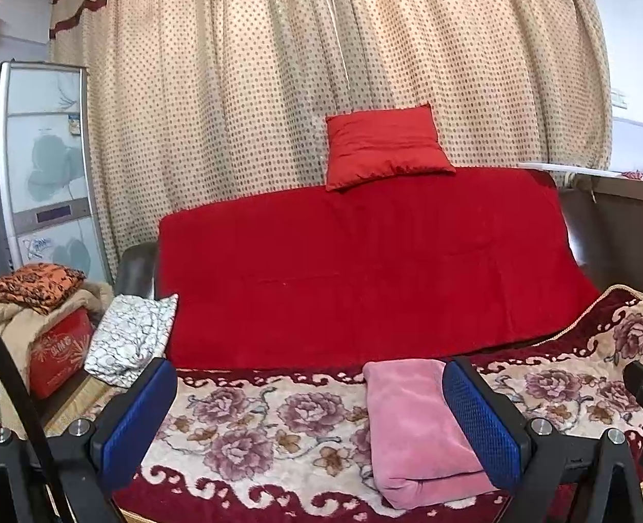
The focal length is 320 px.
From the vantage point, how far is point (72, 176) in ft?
3.329

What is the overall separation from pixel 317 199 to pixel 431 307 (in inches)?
18.12

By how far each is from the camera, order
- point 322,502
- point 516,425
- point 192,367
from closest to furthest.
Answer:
point 516,425 → point 322,502 → point 192,367

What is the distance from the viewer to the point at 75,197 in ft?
3.404

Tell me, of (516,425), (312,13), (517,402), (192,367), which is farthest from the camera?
(312,13)

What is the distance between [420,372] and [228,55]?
1236 mm

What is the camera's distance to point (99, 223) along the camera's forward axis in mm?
1184

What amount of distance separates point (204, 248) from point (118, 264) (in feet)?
1.771

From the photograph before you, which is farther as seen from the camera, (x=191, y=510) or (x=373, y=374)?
(x=373, y=374)

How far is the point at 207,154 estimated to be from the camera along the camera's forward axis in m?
1.144

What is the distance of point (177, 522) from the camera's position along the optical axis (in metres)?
0.337

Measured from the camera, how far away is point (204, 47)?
3.294 ft

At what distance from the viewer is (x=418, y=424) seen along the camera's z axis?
39.7cm

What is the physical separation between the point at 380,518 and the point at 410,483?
80 millimetres

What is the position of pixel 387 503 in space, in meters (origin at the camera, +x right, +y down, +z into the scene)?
(0.099, 0.343, 0.345)

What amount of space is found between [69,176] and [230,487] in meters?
1.338

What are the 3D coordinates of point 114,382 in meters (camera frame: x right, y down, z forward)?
(-0.595, 0.348, 0.718)

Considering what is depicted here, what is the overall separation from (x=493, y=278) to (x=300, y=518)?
724 millimetres

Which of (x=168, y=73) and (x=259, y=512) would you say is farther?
(x=168, y=73)

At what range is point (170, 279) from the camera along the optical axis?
979 millimetres

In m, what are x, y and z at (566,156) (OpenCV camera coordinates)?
(1.020, -0.439, 0.957)

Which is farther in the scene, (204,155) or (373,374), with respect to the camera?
(204,155)

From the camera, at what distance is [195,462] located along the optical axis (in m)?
0.455
